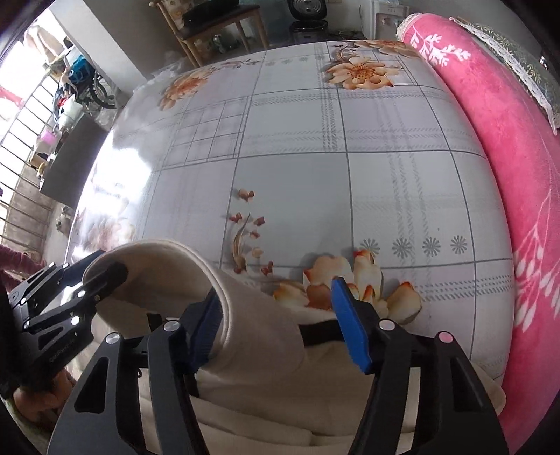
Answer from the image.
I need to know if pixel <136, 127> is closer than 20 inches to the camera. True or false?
True

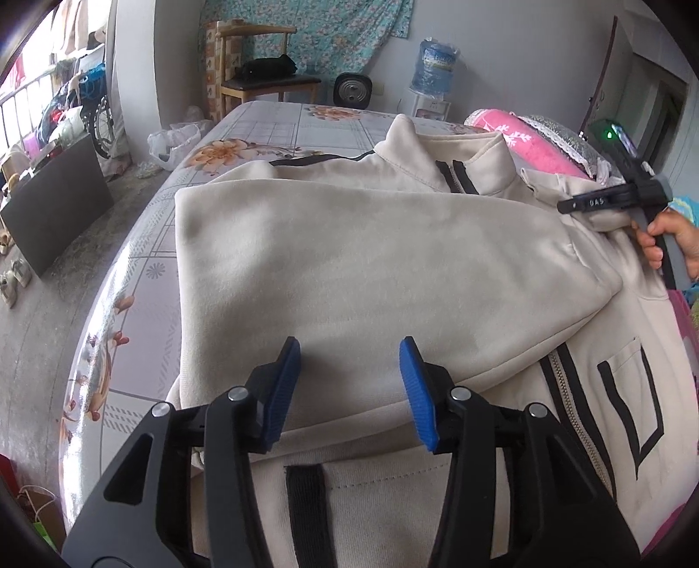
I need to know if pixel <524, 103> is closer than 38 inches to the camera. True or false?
False

